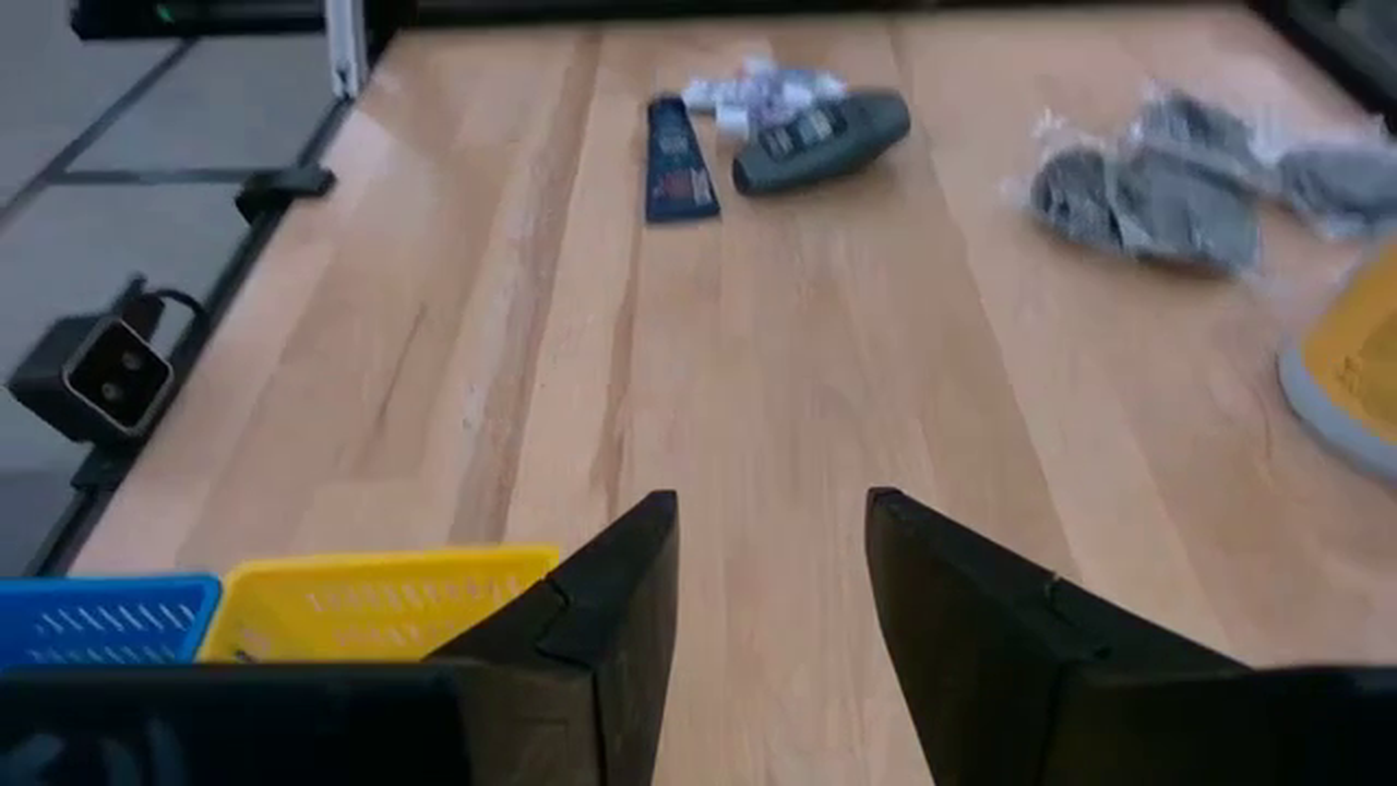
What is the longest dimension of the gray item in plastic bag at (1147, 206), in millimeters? 123
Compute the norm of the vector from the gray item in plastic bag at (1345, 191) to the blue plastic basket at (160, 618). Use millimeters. 607
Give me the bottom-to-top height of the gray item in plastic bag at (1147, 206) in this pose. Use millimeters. 32
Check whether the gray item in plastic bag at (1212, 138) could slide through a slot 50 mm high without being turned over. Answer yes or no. yes
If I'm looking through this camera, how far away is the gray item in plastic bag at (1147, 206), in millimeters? 386
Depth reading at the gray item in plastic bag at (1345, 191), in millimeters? 401
